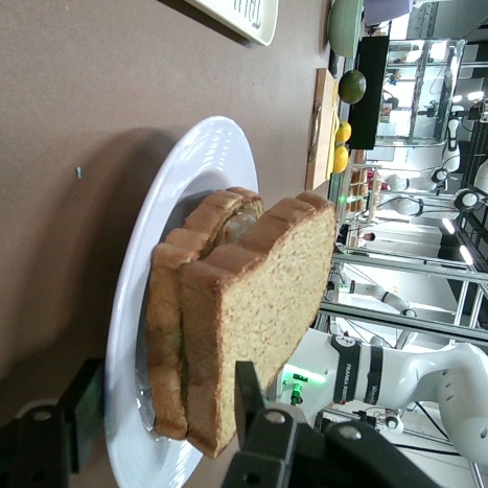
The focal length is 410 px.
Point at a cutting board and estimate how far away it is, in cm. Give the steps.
Position in the image: (325, 106)
Opposite edges: (318, 186), (329, 72)
Span in the image = sqrt((329 - 318)^2 + (186 - 72)^2) = 115 px
Physical span: about 23.9 cm
Distance = focal length * physical span / span in the image = 410 * 23.9 / 115 = 85.2 cm
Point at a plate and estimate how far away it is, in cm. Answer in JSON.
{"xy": [211, 158], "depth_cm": 21.8}
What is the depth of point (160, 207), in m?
0.164
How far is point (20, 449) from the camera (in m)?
0.100
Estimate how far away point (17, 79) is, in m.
0.132
